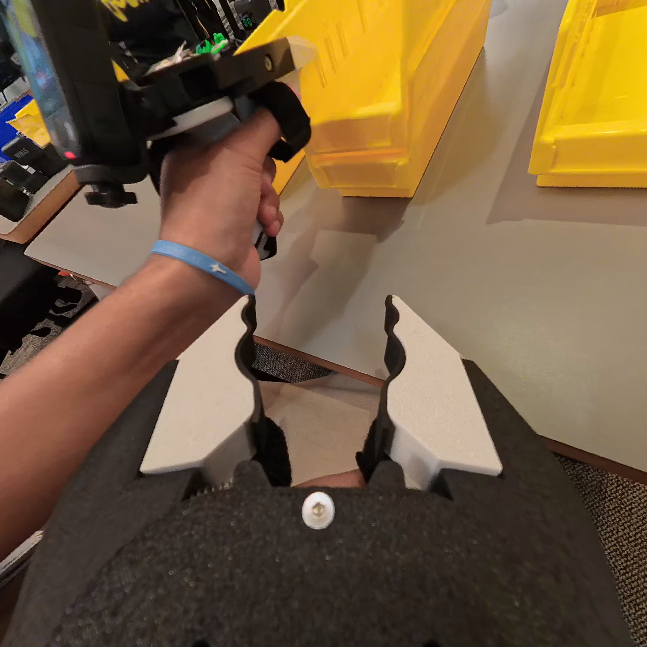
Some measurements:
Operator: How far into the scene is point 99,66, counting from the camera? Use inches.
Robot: Around 5 inches.
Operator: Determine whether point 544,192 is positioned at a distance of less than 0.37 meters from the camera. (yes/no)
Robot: Yes.
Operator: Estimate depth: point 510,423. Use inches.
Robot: Around 3 inches.
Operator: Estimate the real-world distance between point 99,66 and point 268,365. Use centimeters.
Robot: Around 77 centimeters.
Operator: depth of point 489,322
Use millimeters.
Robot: Around 186 millimeters.
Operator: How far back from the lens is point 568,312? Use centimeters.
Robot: Around 17 centimeters.
